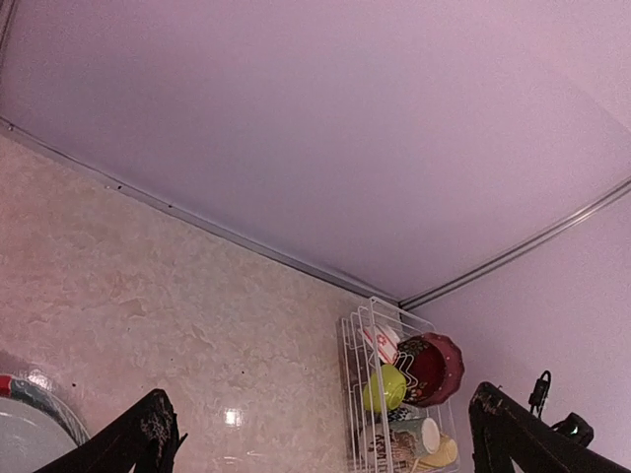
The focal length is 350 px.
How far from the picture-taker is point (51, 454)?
250mm

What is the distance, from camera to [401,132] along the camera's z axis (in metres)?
0.54

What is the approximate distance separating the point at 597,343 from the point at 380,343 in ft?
1.89

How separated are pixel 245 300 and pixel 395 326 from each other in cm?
52.8

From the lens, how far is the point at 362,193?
0.65 m

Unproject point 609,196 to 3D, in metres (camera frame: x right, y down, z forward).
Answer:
(0.805, -0.112, 0.715)

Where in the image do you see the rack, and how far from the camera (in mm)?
(351,394), 698 mm

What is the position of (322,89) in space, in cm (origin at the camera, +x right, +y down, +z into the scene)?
(0.9, -20.7, 45.9)

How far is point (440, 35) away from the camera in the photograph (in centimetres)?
39.4

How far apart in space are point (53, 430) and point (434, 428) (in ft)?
2.04

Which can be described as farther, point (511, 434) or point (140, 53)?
point (140, 53)

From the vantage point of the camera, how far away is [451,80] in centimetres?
45.4

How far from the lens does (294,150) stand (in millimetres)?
549

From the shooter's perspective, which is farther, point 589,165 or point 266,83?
point 589,165

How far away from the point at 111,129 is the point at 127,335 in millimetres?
314

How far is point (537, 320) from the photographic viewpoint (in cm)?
79.1

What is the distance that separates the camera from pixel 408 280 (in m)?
0.97

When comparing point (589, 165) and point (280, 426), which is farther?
point (589, 165)
